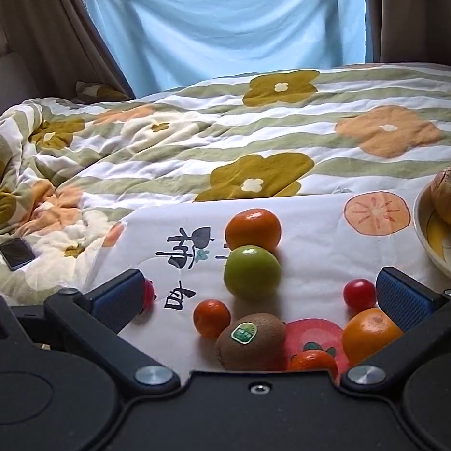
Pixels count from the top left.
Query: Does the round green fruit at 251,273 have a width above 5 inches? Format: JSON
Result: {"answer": false}
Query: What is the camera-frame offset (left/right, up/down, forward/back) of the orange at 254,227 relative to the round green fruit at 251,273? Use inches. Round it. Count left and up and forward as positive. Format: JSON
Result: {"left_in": 0, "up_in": 2, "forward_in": 2}
